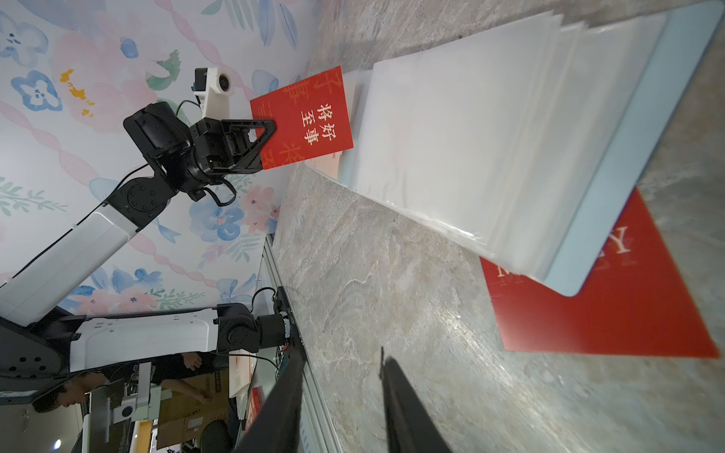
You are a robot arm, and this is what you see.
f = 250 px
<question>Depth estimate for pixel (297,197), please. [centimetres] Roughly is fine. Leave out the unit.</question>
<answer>58</answer>
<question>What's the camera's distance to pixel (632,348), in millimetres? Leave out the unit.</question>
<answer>133</answer>
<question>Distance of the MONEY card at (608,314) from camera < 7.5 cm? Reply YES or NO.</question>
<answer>NO</answer>
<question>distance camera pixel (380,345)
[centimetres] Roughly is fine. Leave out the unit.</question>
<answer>30</answer>
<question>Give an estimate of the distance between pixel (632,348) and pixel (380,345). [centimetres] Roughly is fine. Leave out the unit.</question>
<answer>21</answer>
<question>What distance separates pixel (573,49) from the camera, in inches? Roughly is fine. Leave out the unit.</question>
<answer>6</answer>
